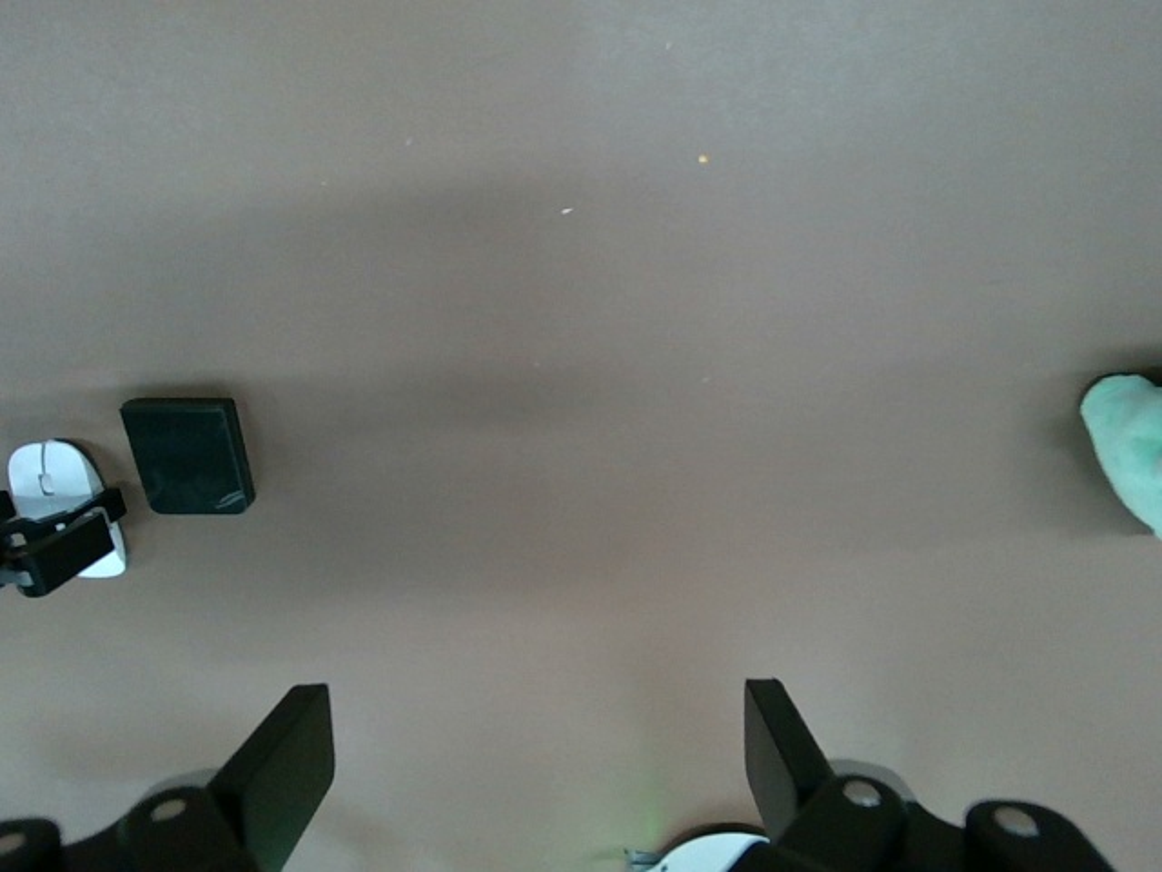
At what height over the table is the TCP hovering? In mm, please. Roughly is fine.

308 mm

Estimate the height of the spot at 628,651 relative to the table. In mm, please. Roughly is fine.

0 mm

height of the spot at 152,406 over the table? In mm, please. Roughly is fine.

16 mm

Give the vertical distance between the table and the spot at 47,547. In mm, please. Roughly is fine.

83 mm

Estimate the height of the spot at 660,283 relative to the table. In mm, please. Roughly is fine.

0 mm

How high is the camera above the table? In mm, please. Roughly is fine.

431 mm

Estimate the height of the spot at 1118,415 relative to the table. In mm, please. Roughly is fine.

33 mm

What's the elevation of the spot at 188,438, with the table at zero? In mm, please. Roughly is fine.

19 mm

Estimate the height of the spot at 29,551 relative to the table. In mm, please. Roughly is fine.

94 mm

